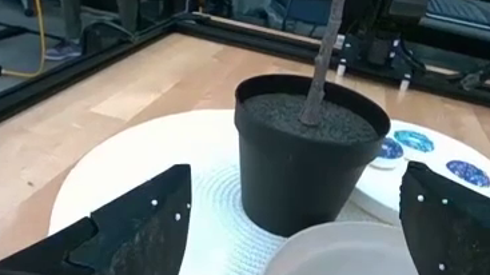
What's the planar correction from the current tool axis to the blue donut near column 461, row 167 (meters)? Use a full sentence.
The sideways and vertical offset from the gripper's axis to the blue donut near column 461, row 167 is 0.202 meters right and 0.156 meters down.

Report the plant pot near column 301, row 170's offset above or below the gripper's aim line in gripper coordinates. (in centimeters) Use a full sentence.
The up/down offset of the plant pot near column 301, row 170 from the tool axis, in the gripper's own frame, is 8.6 centimeters down.

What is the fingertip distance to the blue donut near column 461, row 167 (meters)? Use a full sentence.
The gap between the jaw tips and the blue donut near column 461, row 167 is about 0.402 meters.

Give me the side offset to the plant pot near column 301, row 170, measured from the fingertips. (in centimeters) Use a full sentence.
With respect to the gripper tips, the lateral displacement of the plant pot near column 301, row 170 is 1.8 centimeters right.

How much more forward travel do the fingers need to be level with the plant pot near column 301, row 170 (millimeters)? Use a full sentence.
The forward offset of the plant pot near column 301, row 170 from the gripper's fingertips along the approach axis is 171 millimeters.

